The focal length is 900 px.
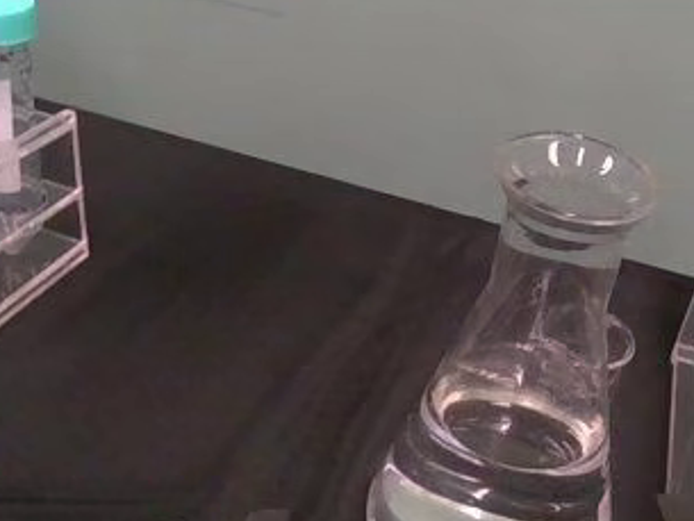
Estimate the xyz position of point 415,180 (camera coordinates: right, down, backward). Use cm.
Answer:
(6.4, -7.4, -82.1)

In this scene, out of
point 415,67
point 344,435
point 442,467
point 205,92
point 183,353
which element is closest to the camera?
point 442,467

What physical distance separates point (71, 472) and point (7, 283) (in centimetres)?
10.7

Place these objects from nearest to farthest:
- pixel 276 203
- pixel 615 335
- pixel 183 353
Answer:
pixel 183 353 < pixel 615 335 < pixel 276 203

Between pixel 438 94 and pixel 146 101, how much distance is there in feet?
0.959

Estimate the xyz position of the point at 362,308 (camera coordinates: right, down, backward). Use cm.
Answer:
(0.8, 2.2, -42.1)

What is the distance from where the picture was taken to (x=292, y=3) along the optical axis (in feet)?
2.503

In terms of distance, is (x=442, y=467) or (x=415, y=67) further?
(x=415, y=67)

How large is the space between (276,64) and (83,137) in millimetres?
310

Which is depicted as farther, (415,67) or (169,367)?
(415,67)

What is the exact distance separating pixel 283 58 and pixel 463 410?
0.580m

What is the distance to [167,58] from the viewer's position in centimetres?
84.0

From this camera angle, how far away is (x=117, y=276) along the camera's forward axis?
0.425m

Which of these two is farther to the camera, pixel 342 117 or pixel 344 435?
pixel 342 117

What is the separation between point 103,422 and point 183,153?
0.682ft

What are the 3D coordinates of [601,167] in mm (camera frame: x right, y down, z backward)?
(70, -26, -241)

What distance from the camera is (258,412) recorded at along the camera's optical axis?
361 mm

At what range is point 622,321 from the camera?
1.402 ft

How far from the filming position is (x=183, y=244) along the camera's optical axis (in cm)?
44.9

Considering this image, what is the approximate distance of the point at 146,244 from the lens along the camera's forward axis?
44.7cm

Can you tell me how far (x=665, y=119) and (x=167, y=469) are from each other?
0.515 m

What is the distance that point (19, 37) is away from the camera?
0.356 meters

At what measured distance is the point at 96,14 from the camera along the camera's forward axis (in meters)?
0.840
